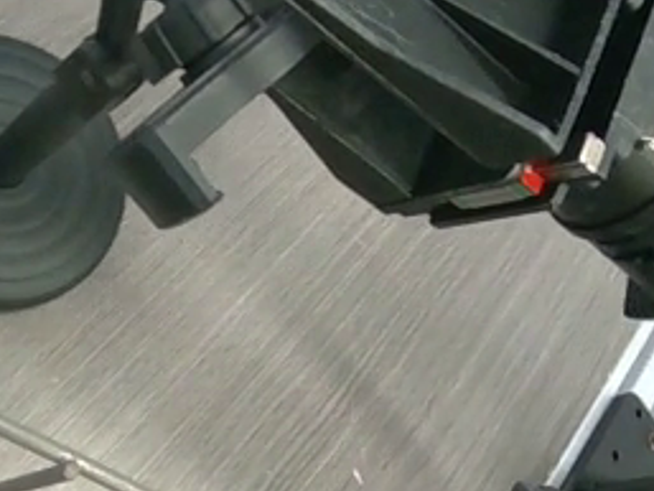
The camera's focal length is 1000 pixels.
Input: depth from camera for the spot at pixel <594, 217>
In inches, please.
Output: It's roughly 12.3 inches from the lens.
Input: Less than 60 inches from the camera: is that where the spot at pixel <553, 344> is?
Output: yes
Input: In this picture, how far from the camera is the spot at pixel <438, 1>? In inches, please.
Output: About 10.0 inches.
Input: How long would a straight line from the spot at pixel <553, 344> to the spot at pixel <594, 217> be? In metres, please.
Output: They're about 0.315 metres apart.
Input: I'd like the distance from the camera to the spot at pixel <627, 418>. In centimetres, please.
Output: 62.0 centimetres.
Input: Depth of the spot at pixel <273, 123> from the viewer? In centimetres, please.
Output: It's 52.9 centimetres away.
